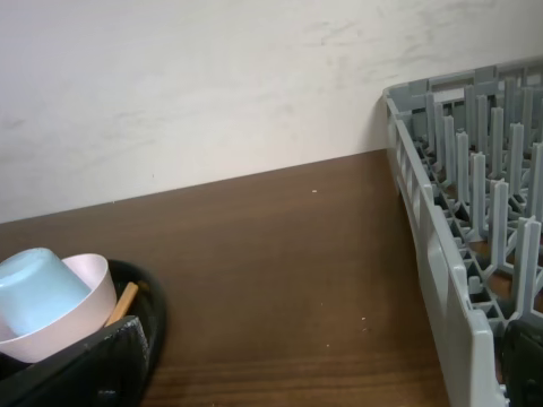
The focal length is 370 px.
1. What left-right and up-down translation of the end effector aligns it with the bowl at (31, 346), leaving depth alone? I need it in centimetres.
24.9 cm to the left, then 17.3 cm down
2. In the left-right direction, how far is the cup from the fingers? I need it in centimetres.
25.1 cm to the left
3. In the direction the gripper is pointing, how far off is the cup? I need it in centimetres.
About 18.6 cm
